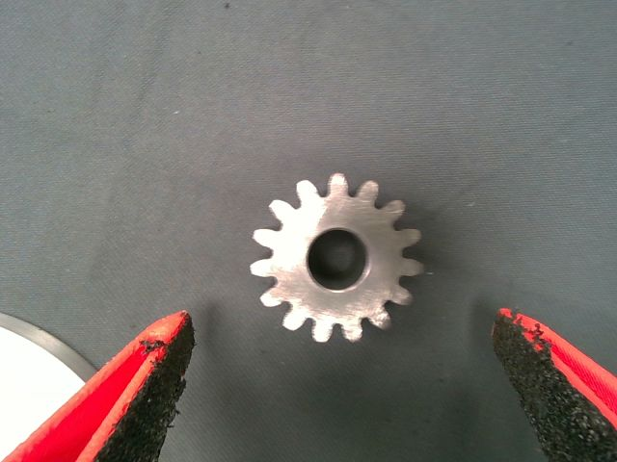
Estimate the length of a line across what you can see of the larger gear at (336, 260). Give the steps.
Real size ~ 4.5 cm
Opposite edges: (336, 173), (336, 323)
Apparent size = 323 - 173 = 150 px
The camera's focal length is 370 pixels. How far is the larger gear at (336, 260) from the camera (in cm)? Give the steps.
Depth = focal length * real size / apparent size = 370 * 4.5 / 150 = 11.1 cm
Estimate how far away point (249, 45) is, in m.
0.115
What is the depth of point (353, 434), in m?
0.121
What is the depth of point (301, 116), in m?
0.116
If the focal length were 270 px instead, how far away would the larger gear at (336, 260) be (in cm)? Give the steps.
Depth = focal length * real size / apparent size = 270 * 4.5 / 150 = 8.1 cm
